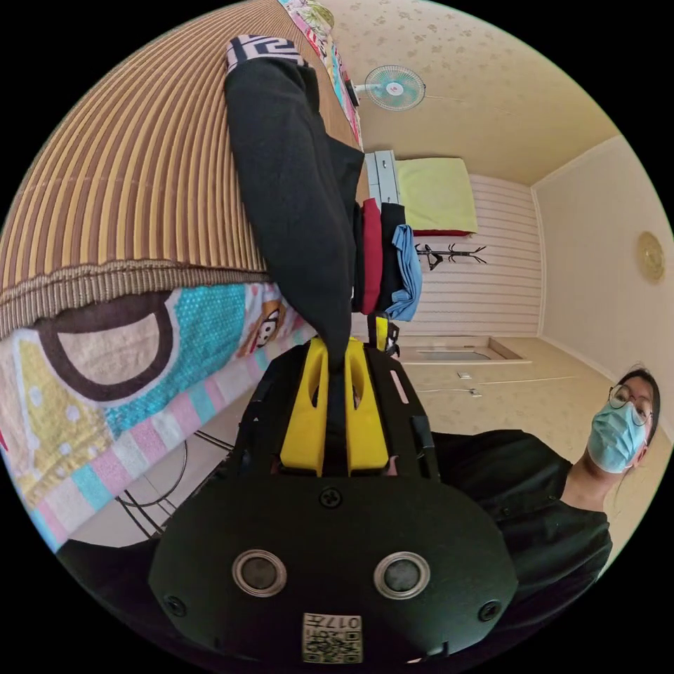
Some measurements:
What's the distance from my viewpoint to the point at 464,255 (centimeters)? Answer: about 212.0 cm
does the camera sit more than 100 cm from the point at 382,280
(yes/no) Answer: no
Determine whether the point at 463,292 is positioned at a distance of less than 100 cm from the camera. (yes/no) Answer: no
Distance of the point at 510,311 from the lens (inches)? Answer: about 88.9 in
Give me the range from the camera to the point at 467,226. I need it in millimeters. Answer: about 1832 mm
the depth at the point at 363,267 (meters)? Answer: about 0.658 m
